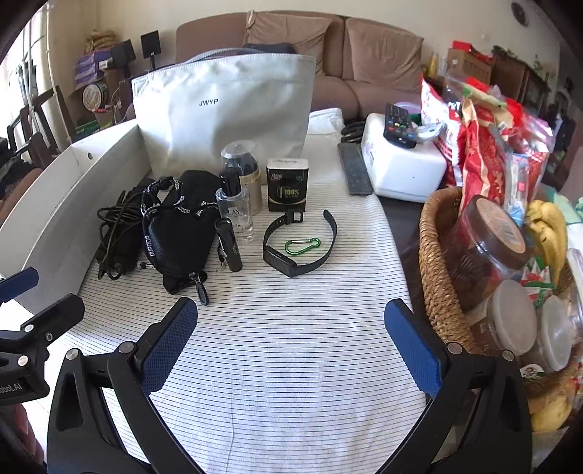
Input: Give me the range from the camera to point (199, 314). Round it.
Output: I'd estimate 21cm.
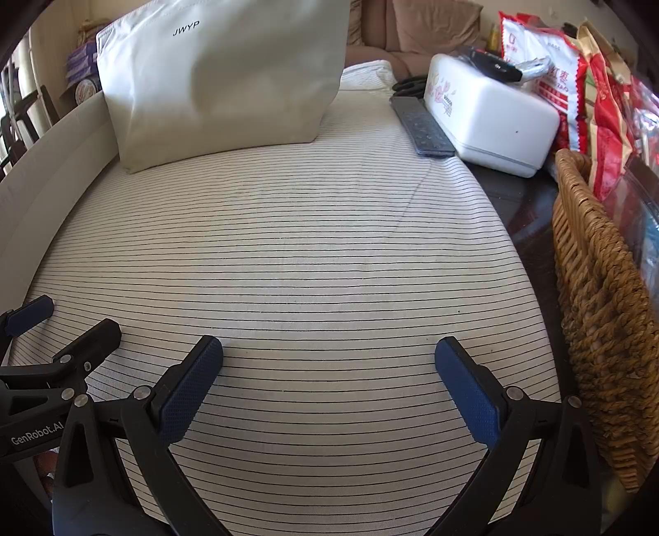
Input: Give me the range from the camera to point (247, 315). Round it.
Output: I'd estimate 12cm.
